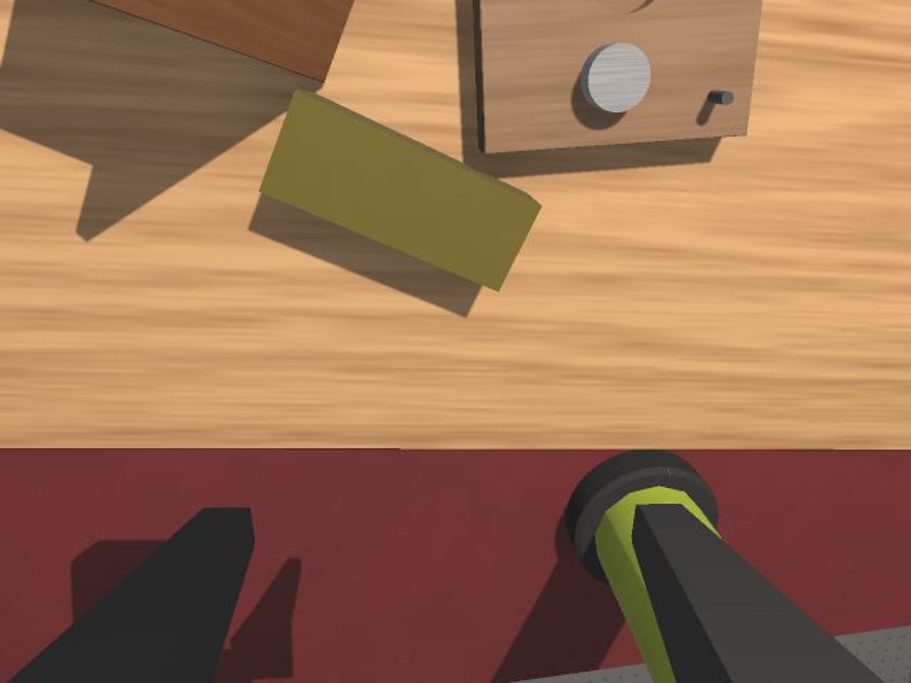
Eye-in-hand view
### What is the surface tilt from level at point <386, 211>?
0 deg.

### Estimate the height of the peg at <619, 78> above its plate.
11 millimetres.

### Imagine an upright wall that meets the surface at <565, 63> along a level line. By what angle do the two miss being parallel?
90 deg.

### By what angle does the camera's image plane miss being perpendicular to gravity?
24 deg.

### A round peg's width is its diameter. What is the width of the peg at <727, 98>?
6 millimetres.

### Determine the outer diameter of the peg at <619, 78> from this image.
27 millimetres.

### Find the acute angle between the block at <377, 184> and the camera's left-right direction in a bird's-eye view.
25 deg.

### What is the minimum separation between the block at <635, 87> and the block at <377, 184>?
9 millimetres.

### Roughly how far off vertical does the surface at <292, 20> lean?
28 deg.

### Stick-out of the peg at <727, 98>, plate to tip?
13 millimetres.

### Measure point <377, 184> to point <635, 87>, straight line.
118 millimetres.

